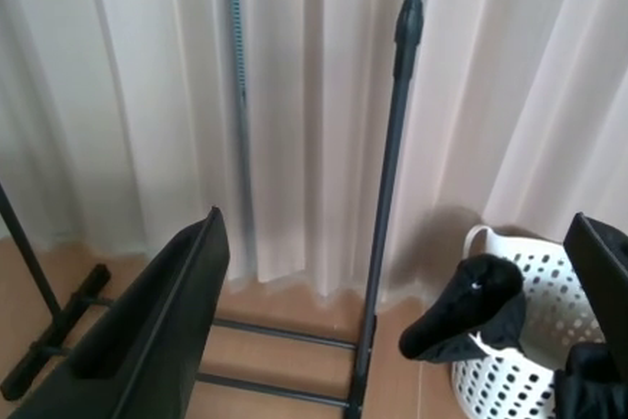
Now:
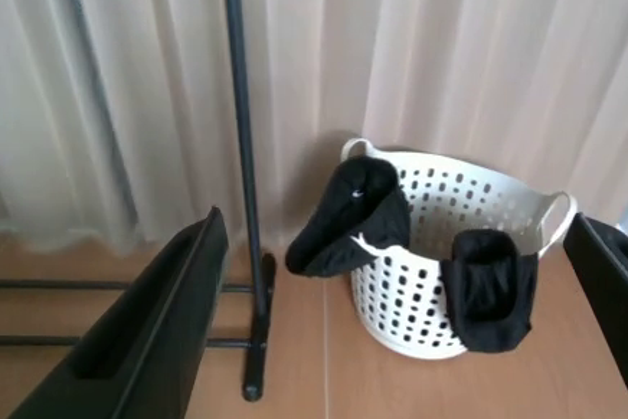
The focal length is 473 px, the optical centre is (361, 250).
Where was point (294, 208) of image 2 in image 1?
[402, 273]
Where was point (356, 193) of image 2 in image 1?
[475, 285]
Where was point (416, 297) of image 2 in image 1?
[522, 396]
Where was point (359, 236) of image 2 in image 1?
[476, 335]
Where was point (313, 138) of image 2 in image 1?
[431, 209]
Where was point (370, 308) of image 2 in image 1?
[470, 391]
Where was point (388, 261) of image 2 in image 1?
[499, 359]
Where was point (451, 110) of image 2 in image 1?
[577, 203]
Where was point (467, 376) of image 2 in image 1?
out of view
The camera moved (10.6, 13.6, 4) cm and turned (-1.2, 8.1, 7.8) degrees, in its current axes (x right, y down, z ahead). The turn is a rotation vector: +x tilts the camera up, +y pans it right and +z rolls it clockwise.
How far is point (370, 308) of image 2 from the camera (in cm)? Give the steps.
Same point in image 1: (470, 391)
Lens distortion: small
With the camera's turn undone = (470, 391) rotated by (1.2, -8.1, -7.8) degrees = (418, 366)
Shift in y = 366 - 308 = 58 px
Pixels from centre = 366 - 250 = 116 px
Depth = (focal length × move down - pixels from centre × move ahead) / shift = (473 × 13.6 - 116 × 4) / 58 = (6432.8 - 464) / 58 = 5968.8 / 58 = 102.9 cm
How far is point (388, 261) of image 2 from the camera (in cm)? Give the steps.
Same point in image 1: (499, 359)
Lens distortion: small
With the camera's turn undone = (499, 359) rotated by (1.2, -8.1, -7.8) degrees = (441, 331)
Shift in y = 331 - 261 = 70 px
Pixels from centre = 331 - 250 = 81 px
Depth = (focal length × move down - pixels from centre × move ahead) / shift = (473 × 13.6 - 81 × 4) / 70 = (6432.8 - 324) / 70 = 6108.8 / 70 = 87.3 cm
